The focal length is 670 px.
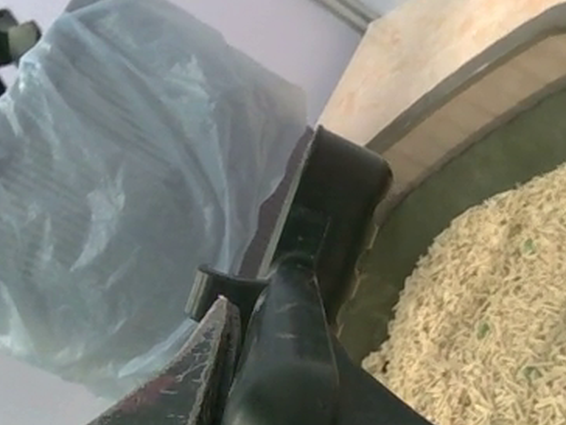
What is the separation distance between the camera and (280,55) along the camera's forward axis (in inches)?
39.70

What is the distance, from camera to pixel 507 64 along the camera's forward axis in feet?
1.00

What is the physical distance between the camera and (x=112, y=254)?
0.39 metres

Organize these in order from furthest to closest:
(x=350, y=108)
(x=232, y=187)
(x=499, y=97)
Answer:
1. (x=350, y=108)
2. (x=232, y=187)
3. (x=499, y=97)

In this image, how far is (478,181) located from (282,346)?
335 mm

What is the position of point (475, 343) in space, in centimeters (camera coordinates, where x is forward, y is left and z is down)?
(35.9, -10.3, 7.0)

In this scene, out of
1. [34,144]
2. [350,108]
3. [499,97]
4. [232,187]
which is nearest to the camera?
[499,97]

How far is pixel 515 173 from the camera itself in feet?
1.29

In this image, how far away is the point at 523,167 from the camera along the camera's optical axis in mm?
388

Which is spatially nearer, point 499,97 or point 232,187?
point 499,97

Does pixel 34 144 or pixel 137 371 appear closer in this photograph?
pixel 34 144

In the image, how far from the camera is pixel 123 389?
421mm

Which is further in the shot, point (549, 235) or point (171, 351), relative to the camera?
point (171, 351)

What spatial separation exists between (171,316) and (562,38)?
0.26 meters

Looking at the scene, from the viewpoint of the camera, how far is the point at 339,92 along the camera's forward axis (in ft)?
3.17

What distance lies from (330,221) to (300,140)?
25.5cm

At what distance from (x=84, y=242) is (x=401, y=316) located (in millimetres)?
195

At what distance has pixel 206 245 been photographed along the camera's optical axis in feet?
1.33

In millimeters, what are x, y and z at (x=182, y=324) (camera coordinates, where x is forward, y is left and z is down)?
(409, 61, 68)

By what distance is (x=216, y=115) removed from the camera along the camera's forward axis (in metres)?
0.40

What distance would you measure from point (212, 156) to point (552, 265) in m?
0.20

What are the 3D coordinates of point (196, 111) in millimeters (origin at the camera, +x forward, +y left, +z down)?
(400, 51, -60)

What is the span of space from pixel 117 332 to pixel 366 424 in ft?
1.12
